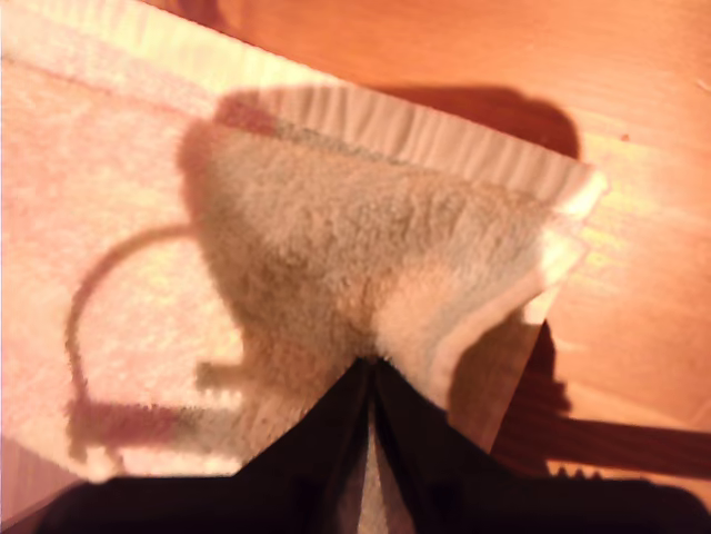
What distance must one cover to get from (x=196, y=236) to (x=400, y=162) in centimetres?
6.1

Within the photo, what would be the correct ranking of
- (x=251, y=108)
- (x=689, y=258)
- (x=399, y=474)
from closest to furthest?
(x=399, y=474)
(x=689, y=258)
(x=251, y=108)

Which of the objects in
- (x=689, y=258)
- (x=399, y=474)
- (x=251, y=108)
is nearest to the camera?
(x=399, y=474)

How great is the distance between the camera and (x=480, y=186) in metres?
0.12

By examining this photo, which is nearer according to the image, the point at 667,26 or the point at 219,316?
the point at 667,26

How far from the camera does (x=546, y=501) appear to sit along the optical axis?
54mm

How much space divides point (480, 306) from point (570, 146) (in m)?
0.04

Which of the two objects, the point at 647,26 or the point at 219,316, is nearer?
the point at 647,26

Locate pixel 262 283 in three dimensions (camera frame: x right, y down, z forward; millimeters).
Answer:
(-27, 4, 138)

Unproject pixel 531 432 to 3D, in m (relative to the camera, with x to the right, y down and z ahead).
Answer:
(0.044, 0.043, 0.131)

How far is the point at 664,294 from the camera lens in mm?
118

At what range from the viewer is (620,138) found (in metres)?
0.12

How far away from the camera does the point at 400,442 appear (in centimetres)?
9.0

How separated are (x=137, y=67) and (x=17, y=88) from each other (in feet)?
0.13

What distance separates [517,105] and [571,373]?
67mm

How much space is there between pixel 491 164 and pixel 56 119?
12.5 centimetres

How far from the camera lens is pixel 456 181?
0.400ft

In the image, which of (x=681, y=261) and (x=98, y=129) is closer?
(x=681, y=261)

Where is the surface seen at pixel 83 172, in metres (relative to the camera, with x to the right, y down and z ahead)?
(-0.081, -0.028, 0.149)

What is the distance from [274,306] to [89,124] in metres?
0.08

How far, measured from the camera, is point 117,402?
158mm

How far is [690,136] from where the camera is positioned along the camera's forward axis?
113 millimetres

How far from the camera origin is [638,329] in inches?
4.76
